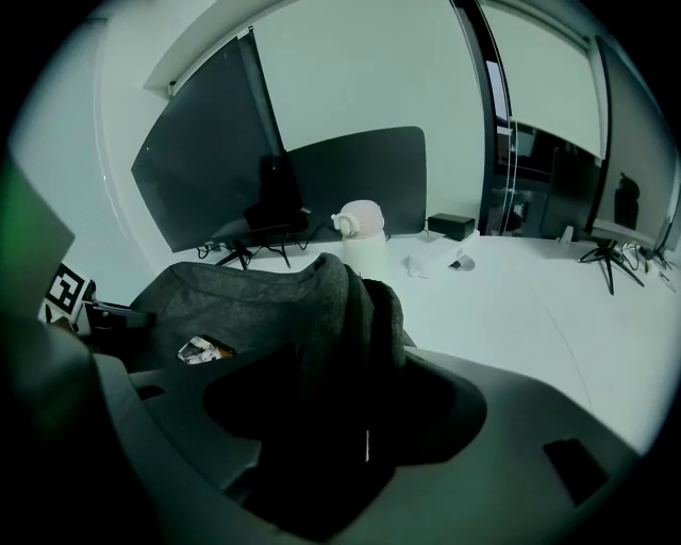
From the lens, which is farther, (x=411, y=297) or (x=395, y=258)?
(x=395, y=258)

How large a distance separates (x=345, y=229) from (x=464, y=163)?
0.494m

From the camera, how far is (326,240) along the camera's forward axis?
44.2 cm

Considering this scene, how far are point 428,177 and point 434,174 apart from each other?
0.076 ft

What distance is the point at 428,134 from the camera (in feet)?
1.175

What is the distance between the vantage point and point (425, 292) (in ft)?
0.777

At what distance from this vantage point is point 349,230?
0.711 ft

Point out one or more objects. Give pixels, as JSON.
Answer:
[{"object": "backpack", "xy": [334, 310]}]

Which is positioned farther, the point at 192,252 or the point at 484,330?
the point at 192,252

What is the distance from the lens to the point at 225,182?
0.244m

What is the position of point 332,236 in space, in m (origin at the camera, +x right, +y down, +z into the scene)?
(-0.024, -0.090, 0.430)

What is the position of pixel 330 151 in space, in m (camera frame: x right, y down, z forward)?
(-0.023, -0.250, 0.295)

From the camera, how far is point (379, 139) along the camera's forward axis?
0.262 m

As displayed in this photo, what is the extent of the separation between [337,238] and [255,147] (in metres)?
0.288

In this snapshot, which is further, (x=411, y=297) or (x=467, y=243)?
(x=467, y=243)

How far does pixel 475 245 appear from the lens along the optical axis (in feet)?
0.971

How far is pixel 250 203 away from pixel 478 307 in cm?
41.9

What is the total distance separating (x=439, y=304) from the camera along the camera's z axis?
21.1 centimetres
